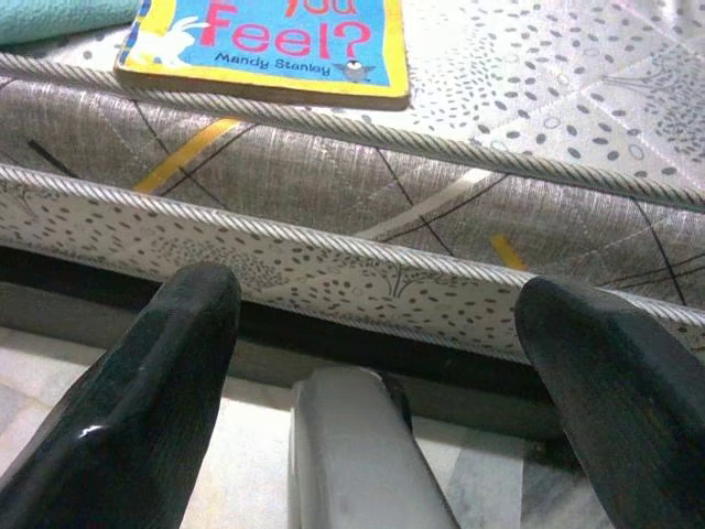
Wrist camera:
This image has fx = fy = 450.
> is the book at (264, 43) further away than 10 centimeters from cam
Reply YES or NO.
YES
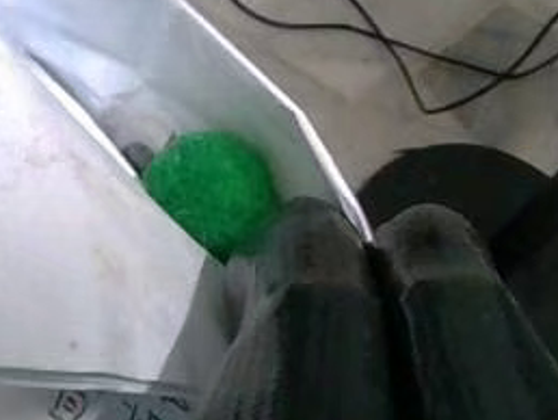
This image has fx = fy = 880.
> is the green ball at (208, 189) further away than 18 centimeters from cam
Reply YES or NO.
NO
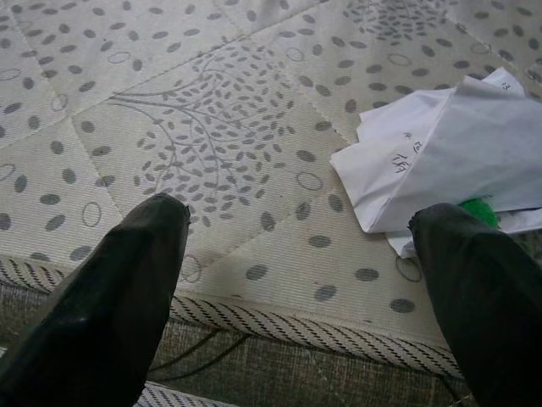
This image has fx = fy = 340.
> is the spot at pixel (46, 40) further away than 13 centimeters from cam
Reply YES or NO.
YES
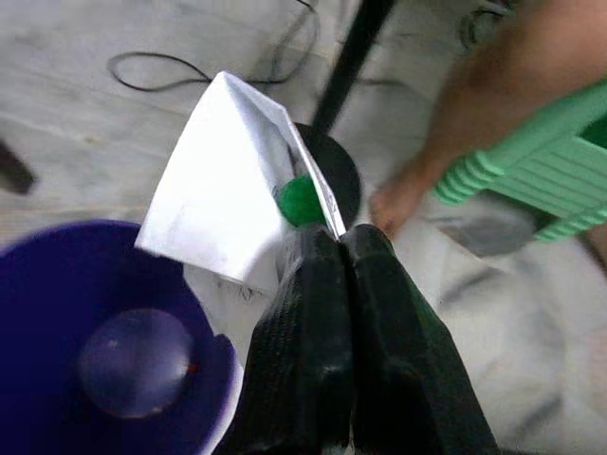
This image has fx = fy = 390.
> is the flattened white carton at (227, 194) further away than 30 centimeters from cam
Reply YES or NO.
NO
